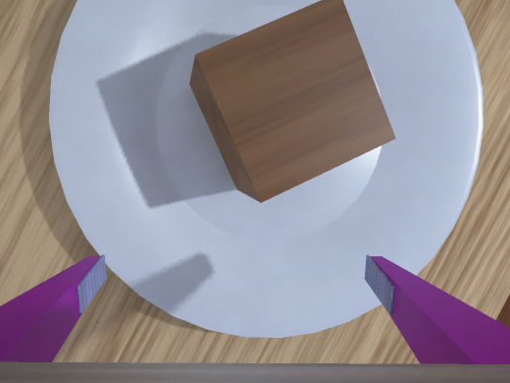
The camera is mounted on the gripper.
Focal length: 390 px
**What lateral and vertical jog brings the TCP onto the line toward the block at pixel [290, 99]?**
Adjust 2.0 centimetres to the right and 5.7 centimetres up.

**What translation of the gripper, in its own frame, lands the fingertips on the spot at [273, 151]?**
1.4 centimetres to the right, 3.9 centimetres up and 1.6 centimetres forward in the gripper frame.

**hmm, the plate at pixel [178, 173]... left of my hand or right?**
My answer: left.

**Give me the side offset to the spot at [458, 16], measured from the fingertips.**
Looks like 11.0 centimetres to the right.

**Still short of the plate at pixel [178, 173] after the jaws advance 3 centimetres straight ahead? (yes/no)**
Yes.

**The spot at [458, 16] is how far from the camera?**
Close to 19.5 centimetres.

